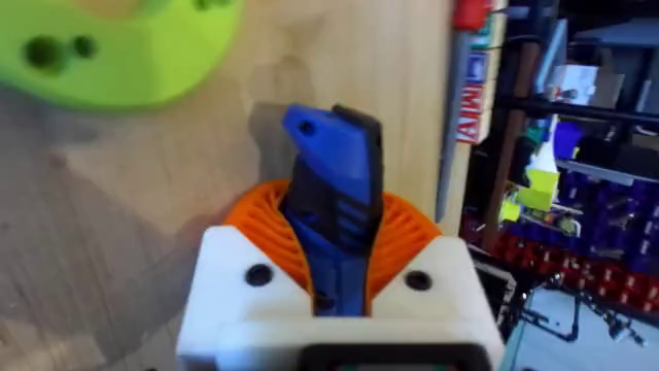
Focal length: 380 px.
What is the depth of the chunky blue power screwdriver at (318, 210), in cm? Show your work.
Actual span ≈ 4.6 cm
Edge pixels: (282, 210), (381, 210)
Apparent span = 381 − 282 = 99 px
Distance = focal length × actual span / apparent span = 380 × 4.6 / 99 = 17.7 cm
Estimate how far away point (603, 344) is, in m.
1.89
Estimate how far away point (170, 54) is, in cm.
11.5
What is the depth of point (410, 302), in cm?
11.8
